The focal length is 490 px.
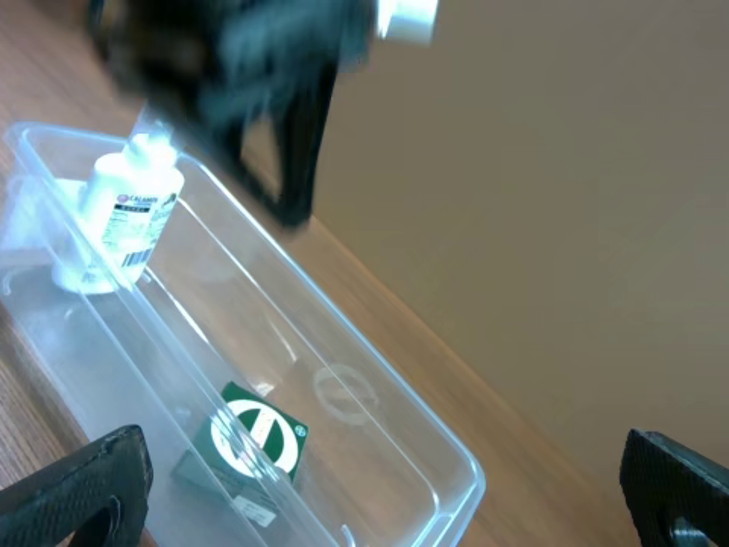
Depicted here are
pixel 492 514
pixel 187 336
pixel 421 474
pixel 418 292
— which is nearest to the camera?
pixel 421 474

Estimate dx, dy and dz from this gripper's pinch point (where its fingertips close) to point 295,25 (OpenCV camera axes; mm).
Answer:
(-28, -110, 57)

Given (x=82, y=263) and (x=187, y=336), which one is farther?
(x=187, y=336)

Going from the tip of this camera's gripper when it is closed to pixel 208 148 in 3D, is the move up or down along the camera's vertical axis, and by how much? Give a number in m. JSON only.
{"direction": "up", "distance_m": 0.076}

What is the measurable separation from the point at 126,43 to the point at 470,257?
0.50 metres

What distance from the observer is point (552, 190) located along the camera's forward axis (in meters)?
0.55

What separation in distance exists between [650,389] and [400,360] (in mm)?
287

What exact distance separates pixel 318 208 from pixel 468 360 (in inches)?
11.84

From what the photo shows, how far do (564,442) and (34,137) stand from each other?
1.968 ft

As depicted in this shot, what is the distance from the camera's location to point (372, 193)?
2.208ft

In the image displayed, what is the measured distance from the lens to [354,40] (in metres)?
0.17

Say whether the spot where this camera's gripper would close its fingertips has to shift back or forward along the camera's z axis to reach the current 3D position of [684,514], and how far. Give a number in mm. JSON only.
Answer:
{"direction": "back", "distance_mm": 20}

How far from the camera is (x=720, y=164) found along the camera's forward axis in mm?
463

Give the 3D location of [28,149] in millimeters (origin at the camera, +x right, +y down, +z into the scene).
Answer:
(-180, -67, 276)

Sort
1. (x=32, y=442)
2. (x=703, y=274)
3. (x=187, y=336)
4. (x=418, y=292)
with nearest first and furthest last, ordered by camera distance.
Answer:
1. (x=32, y=442)
2. (x=187, y=336)
3. (x=703, y=274)
4. (x=418, y=292)

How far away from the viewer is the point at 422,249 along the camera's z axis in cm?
64.7

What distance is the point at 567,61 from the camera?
0.52 metres

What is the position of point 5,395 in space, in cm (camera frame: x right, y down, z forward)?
(-18.5, 6.3, 26.6)

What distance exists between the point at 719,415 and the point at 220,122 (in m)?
0.59

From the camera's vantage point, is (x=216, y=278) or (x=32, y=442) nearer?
(x=32, y=442)

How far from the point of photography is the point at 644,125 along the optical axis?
49.2 centimetres

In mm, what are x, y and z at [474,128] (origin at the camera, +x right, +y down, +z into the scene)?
(134, -176, 588)

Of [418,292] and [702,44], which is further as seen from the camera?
[418,292]

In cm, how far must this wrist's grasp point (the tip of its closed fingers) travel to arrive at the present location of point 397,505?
30.5

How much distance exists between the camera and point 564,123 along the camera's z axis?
53.3 cm

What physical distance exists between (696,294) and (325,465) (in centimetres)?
42.1

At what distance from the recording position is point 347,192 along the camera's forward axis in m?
0.69
